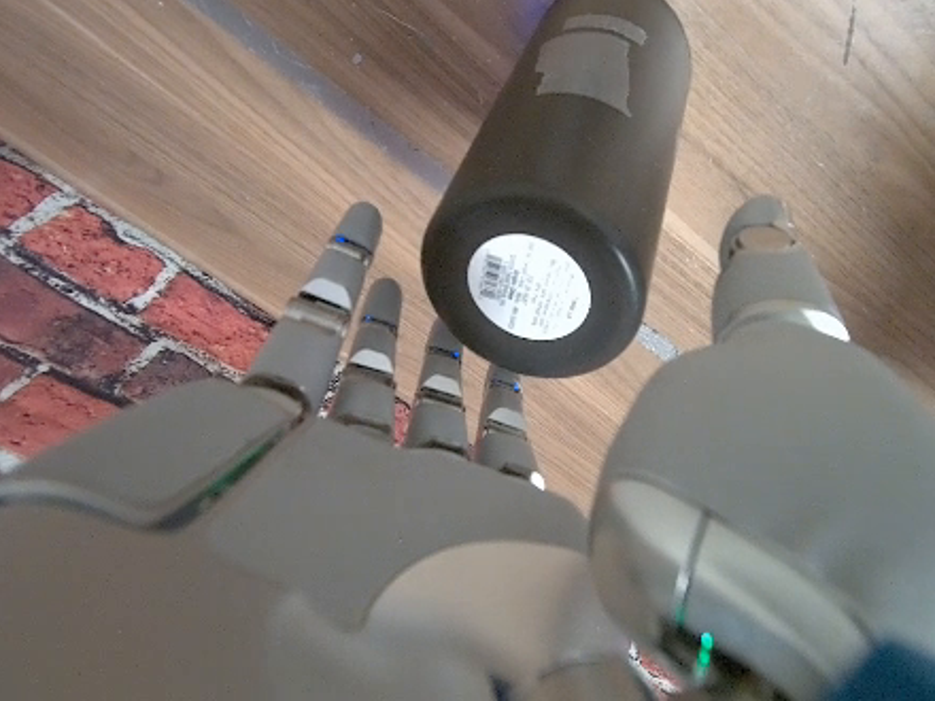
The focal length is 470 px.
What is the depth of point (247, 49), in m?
0.304
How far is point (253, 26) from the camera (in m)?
0.293
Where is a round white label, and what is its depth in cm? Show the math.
Pixel: (528, 279)
Edges: (468, 286), (587, 286)
Span in pixels = 587 − 468 = 119 px
Physical span ≈ 3.8 cm
Depth = focal length × physical span ÷ span in pixels = 470 × 3.8 ÷ 119 = 15.0 cm
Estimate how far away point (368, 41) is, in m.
0.279
